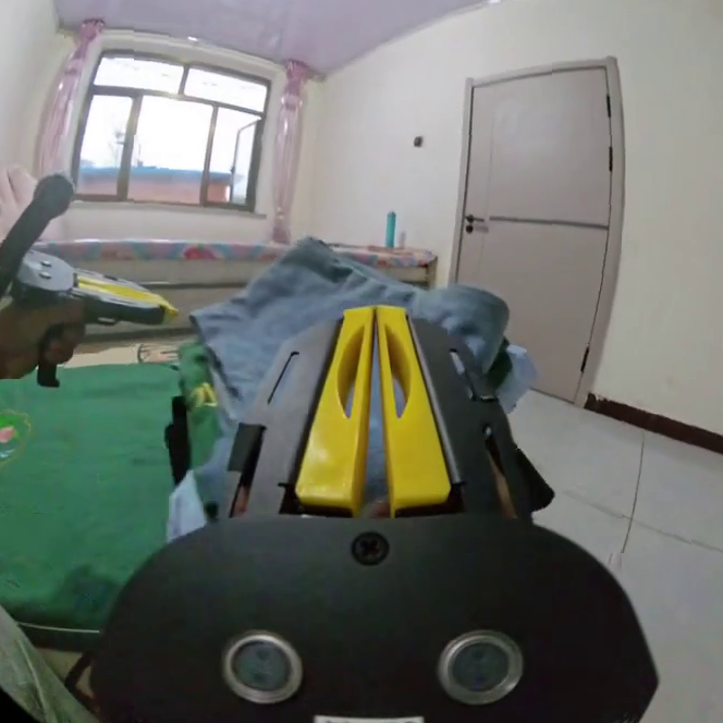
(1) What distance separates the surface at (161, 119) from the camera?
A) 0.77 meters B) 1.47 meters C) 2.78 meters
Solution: C)
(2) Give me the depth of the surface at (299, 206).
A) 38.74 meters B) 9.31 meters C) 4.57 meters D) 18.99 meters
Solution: C)
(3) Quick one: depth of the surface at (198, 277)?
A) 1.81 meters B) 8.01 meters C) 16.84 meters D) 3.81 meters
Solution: A)
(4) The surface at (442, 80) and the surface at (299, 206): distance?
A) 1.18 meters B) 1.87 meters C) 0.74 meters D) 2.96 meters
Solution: D)
